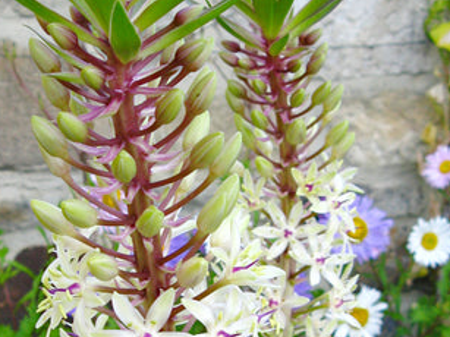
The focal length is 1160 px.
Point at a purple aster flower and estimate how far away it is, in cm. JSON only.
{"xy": [370, 230], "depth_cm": 86.5}
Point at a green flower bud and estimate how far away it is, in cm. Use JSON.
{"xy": [219, 205], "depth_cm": 45.4}
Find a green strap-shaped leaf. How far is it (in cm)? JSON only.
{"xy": [327, 0], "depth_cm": 51.1}
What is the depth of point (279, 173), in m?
0.55
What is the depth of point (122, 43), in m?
0.43
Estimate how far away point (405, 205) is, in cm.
99.2
